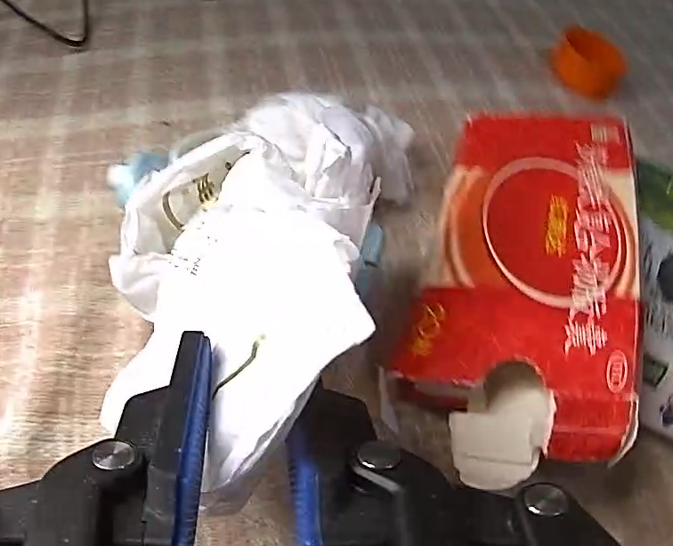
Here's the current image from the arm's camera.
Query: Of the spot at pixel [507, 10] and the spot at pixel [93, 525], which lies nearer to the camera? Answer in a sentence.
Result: Comparing how far the spot at pixel [507, 10] and the spot at pixel [93, 525] are from the camera, the nearer is the spot at pixel [93, 525].
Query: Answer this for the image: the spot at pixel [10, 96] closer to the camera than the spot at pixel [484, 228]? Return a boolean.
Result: false
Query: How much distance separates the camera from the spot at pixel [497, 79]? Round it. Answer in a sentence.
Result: Looking through the camera, the spot at pixel [497, 79] is about 29 centimeters away.
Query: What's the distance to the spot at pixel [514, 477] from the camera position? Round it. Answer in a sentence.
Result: Along the camera's viewing axis, the spot at pixel [514, 477] is 16 centimeters out.
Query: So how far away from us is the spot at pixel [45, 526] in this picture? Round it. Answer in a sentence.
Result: Judging by eye, the spot at pixel [45, 526] is 6 centimeters from the camera.
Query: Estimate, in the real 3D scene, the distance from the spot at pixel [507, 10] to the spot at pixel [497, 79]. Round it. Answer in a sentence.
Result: Taking depth into account, the spot at pixel [507, 10] and the spot at pixel [497, 79] are 9 centimeters apart.
